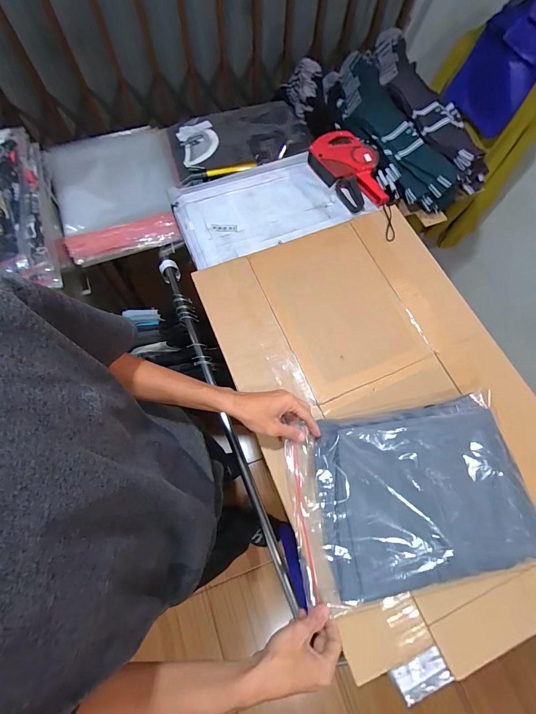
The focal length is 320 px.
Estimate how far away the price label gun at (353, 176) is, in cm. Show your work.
Opposite edges: (320, 136), (384, 206)
Actual size ≈ 23.5 cm
Apparent size = √((384 - 320)² + (206 - 136)²) = 95 px
Distance = focal length × actual size / apparent size = 320 × 23.5 / 95 = 79.2 cm
